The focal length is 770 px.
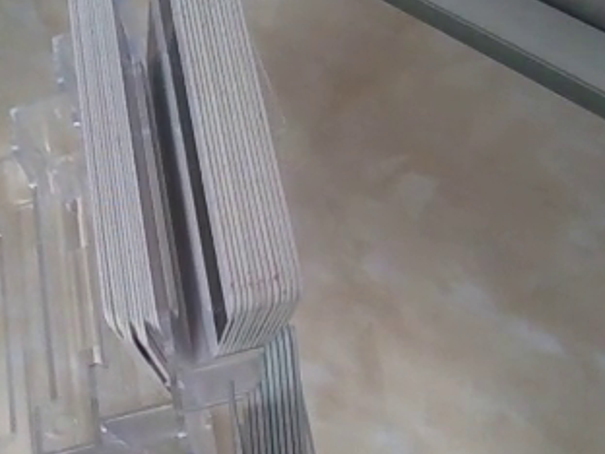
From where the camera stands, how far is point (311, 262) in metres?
0.240

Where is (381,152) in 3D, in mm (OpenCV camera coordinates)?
(25, -24, 250)

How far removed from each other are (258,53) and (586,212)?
0.126 m

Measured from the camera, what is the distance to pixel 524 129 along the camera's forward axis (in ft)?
0.800

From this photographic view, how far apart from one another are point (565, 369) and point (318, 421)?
7.1 centimetres

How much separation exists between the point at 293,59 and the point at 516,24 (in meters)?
0.075

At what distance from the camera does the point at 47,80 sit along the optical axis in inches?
11.28

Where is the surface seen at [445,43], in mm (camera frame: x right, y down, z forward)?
(47, -60, 259)

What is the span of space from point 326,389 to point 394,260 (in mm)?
44

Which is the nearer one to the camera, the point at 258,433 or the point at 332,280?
the point at 258,433

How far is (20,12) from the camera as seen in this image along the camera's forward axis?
11.86 inches

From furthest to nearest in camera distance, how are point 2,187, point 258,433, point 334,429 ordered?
point 2,187
point 334,429
point 258,433

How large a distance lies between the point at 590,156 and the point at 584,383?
70 millimetres

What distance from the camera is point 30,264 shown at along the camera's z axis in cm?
25.7

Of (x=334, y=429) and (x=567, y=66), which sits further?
(x=567, y=66)

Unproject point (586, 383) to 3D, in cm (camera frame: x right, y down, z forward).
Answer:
(7.9, 4.4, 21.1)

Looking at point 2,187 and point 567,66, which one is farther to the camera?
point 2,187

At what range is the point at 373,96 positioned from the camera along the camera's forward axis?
0.848ft

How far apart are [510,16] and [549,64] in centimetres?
2.1

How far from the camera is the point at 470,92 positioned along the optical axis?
0.826 ft

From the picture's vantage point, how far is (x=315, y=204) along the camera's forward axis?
24.7cm

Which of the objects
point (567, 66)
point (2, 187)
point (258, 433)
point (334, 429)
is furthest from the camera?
point (2, 187)

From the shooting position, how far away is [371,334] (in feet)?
0.747
